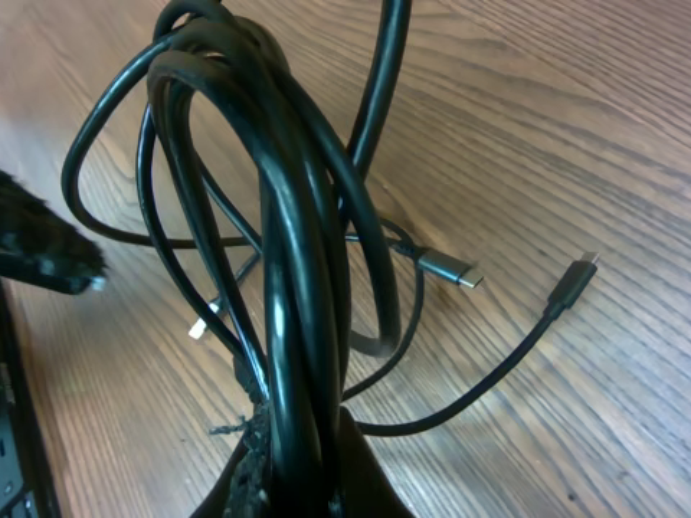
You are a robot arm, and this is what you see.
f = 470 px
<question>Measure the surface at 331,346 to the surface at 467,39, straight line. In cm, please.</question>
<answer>32.2 centimeters</answer>
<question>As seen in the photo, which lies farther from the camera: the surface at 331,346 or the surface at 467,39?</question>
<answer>the surface at 467,39</answer>
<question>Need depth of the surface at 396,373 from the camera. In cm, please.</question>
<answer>28.6 centimeters</answer>
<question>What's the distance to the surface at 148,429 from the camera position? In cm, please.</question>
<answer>35.1 centimeters</answer>
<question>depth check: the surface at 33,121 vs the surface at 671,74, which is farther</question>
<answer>the surface at 33,121</answer>
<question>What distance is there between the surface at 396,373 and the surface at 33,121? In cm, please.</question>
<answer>56.6 centimeters</answer>
